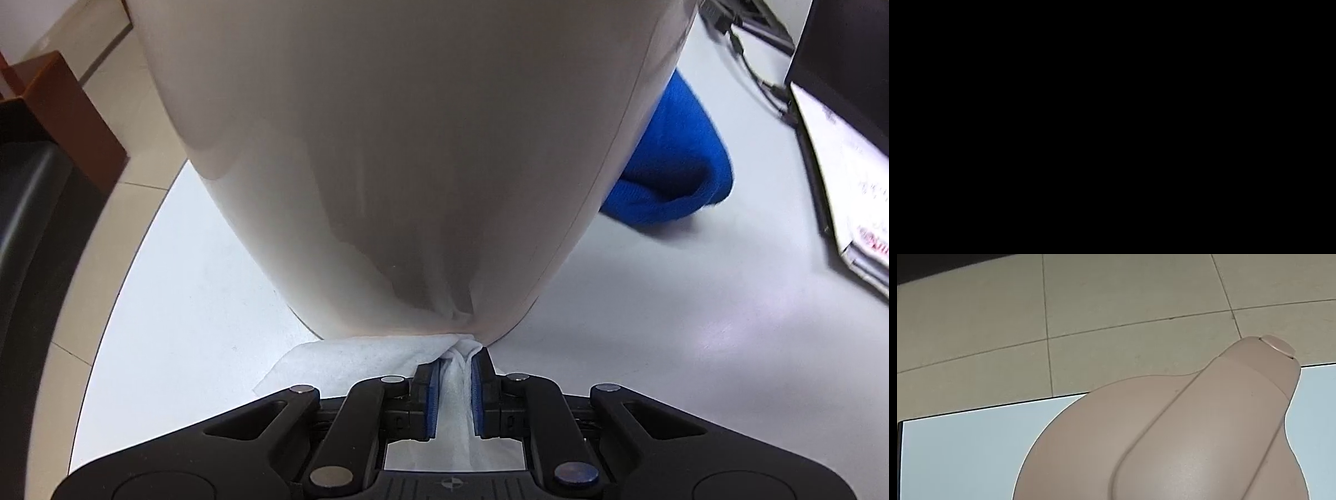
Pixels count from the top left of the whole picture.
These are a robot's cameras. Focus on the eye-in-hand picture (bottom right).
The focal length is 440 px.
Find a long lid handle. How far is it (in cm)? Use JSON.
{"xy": [1198, 457], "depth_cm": 18.6}
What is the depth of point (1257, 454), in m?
0.189
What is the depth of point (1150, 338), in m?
1.392
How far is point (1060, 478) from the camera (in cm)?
18.9
